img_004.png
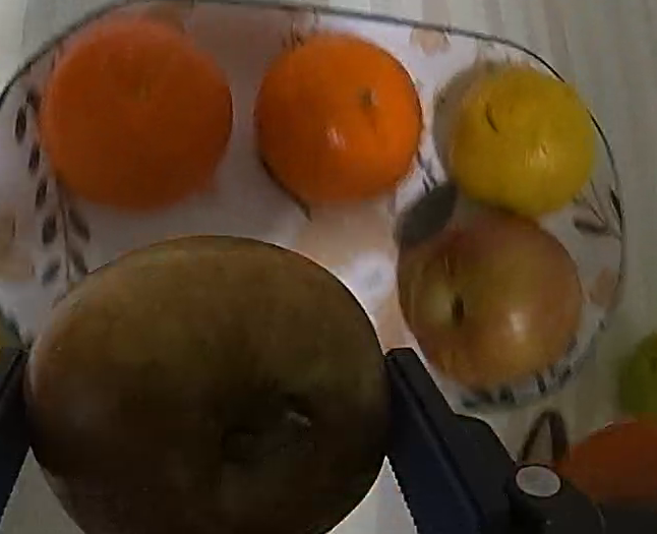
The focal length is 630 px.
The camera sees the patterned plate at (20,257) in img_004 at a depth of 19 centimeters.
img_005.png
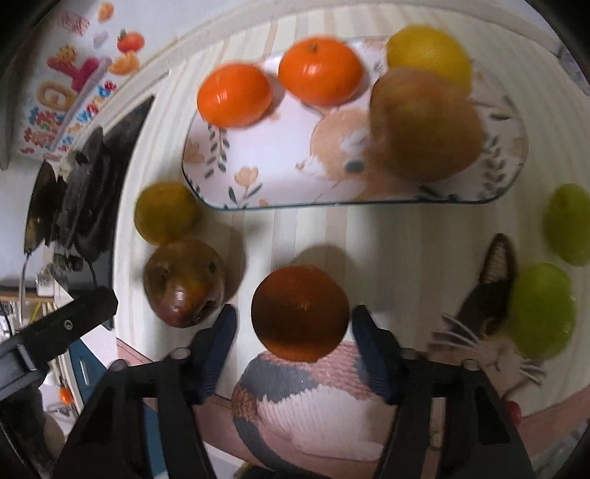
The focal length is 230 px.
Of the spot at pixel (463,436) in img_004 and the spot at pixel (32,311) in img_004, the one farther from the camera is the spot at pixel (32,311) in img_004.
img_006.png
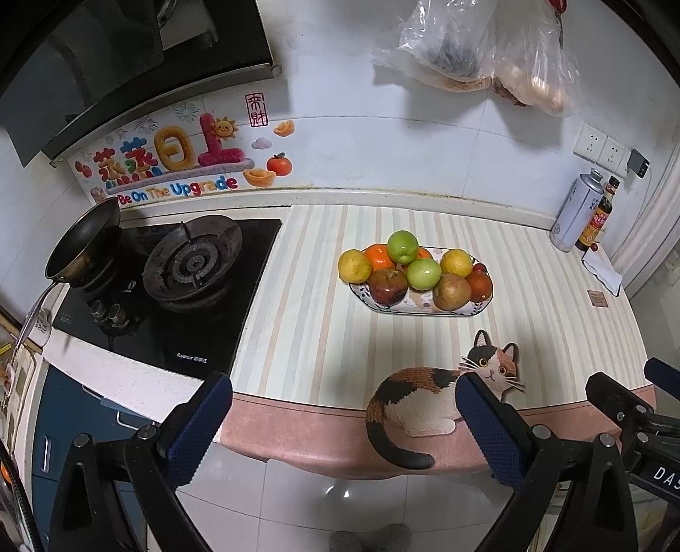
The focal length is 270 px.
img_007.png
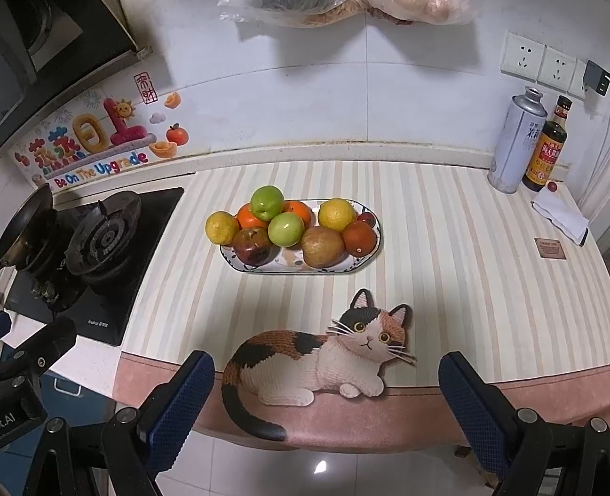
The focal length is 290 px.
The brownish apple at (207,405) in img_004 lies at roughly 9 centimeters from the camera.
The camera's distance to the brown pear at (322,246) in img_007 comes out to 42 centimeters.
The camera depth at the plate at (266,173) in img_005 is 16 centimeters.
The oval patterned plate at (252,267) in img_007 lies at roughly 48 centimeters from the camera.
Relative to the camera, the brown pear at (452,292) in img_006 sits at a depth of 41 centimeters.
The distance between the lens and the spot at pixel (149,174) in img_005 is 24 centimeters.
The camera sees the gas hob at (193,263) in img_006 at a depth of 55 centimeters.
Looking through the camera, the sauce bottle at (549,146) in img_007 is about 42 centimeters away.
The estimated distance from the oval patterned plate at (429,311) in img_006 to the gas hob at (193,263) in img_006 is 50 centimeters.
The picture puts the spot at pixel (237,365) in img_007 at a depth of 39 centimeters.
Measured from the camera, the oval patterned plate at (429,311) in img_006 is 45 centimeters away.
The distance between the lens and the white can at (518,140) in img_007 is 42 centimeters.
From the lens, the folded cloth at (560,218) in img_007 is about 45 centimeters away.
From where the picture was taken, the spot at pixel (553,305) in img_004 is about 21 centimeters away.
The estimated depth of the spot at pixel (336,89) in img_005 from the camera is 12 centimeters.
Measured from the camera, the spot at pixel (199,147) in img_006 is 56 centimeters away.
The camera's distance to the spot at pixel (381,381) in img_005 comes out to 7 centimeters.
